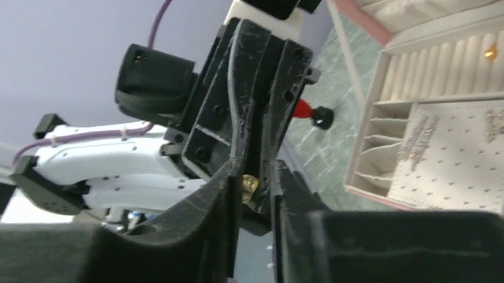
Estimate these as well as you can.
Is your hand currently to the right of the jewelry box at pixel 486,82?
No.
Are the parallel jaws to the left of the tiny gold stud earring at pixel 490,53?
Yes.
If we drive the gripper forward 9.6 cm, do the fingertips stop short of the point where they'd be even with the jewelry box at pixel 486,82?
Yes.
